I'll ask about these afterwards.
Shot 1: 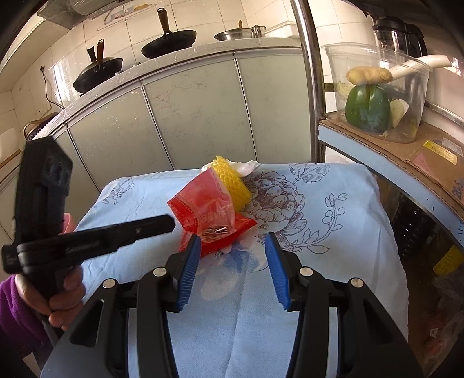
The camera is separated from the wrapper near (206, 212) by 0.171 m.
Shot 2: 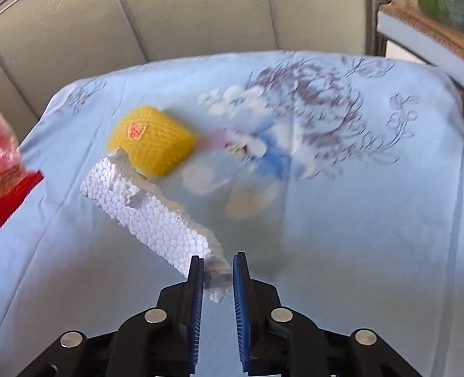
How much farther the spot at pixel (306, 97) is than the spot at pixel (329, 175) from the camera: 0.052 m.
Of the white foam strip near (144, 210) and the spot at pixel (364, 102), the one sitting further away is the spot at pixel (364, 102).
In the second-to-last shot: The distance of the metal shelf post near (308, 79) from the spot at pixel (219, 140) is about 0.534 m.
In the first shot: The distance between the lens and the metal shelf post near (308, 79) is 0.292 m.
